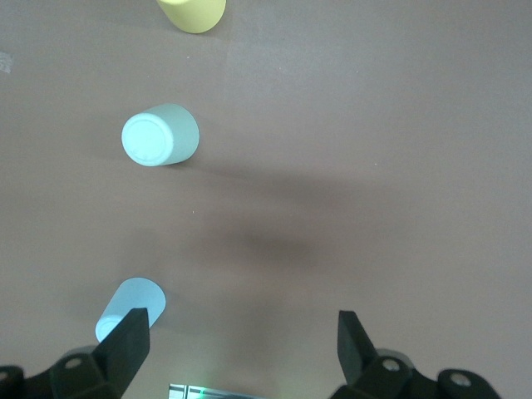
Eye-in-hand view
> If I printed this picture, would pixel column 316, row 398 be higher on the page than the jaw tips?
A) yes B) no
B
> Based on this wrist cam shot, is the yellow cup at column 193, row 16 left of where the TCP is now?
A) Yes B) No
A
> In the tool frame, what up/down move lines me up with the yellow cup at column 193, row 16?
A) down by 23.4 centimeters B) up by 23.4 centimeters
B
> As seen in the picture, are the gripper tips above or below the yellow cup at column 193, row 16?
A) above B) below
B
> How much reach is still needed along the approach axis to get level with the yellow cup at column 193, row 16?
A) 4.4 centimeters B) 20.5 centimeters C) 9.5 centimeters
B
